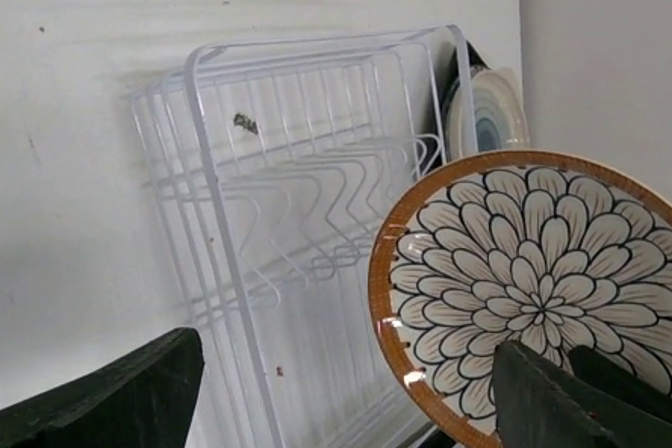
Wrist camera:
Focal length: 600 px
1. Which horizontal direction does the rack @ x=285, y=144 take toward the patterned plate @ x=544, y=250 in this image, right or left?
right
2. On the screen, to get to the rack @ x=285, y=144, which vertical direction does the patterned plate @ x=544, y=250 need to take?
up
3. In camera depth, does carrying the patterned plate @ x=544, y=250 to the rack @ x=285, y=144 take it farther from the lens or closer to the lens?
farther
